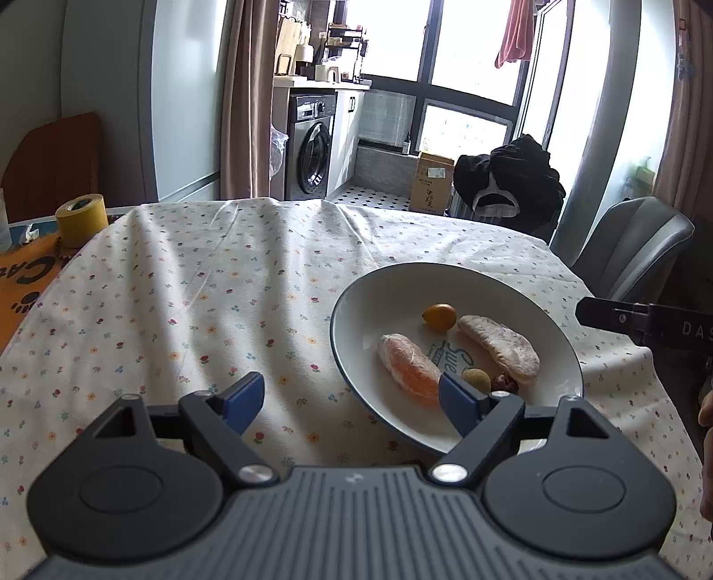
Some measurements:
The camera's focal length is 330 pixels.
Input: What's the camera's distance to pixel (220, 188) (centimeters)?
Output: 110.3
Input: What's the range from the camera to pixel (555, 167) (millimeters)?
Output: 1457
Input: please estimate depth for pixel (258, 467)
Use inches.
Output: 2.4
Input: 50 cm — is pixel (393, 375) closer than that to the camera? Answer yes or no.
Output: Yes.
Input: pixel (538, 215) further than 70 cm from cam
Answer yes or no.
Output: Yes.
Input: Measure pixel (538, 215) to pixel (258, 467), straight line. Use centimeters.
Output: 126.5
